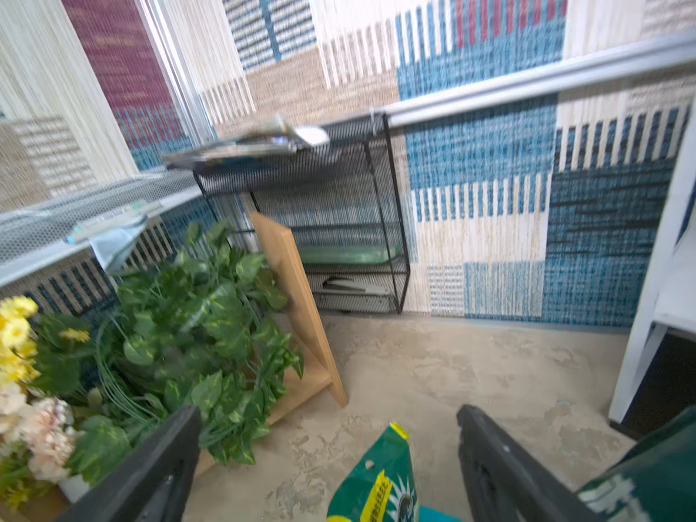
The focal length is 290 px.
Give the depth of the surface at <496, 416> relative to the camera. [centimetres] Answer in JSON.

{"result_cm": 43.9}

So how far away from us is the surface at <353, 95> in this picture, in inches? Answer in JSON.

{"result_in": 20.0}

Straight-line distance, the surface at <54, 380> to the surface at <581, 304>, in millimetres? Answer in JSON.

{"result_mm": 765}

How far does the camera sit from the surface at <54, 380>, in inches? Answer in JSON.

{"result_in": 10.6}

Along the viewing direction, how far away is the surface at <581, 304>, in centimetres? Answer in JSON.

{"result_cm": 55.9}

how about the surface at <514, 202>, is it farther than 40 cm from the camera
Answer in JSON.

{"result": true}

